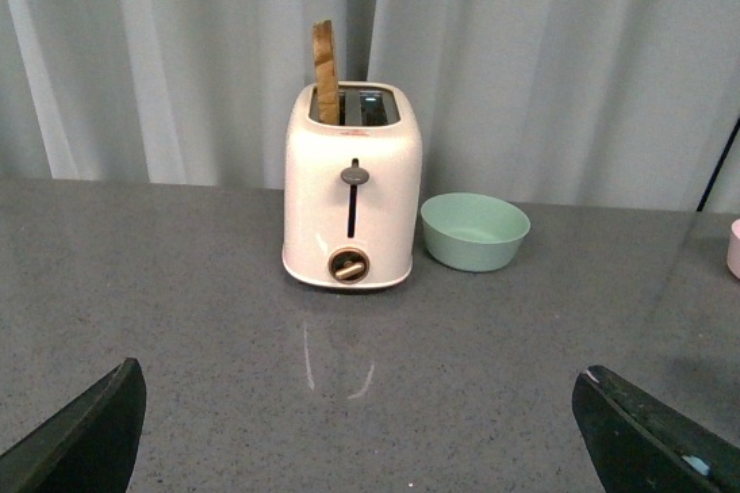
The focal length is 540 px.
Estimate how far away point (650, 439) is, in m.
0.08
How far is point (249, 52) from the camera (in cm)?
68.8
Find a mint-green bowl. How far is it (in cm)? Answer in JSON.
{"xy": [486, 243], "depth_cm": 56.1}
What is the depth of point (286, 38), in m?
0.64
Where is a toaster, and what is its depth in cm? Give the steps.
Position in the image: (353, 171)
Edge pixels: (284, 183), (418, 187)
Span in the image = √((418 − 284)² + (187 − 183)²) = 134 px
Actual span ≈ 12.4 cm
Distance from the camera = focal length × actual span / span in the image = 540 × 12.4 / 134 = 50.0 cm
